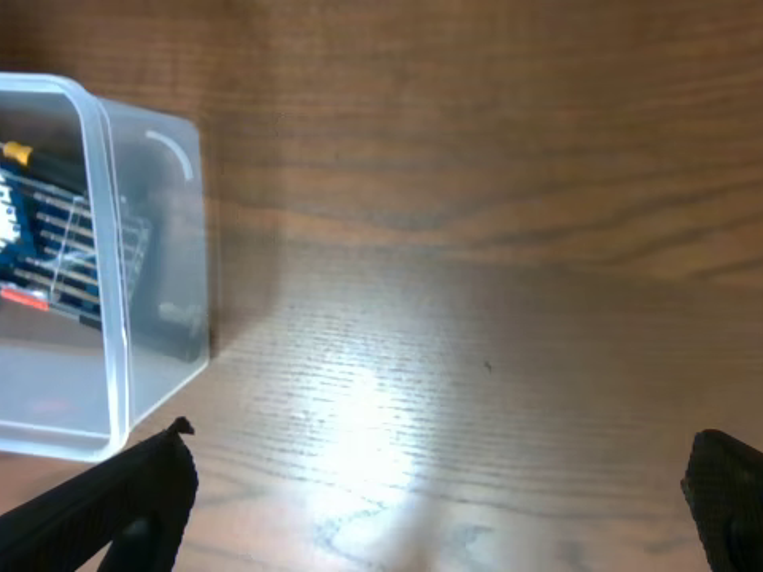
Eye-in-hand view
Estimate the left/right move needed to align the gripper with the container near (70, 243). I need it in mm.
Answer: 233mm to the left
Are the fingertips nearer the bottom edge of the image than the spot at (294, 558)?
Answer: no
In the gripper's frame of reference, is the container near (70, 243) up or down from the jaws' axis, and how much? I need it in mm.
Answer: 40mm down
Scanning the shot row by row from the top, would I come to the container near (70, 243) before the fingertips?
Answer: yes
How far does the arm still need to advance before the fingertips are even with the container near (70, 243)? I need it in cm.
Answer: 23.2cm
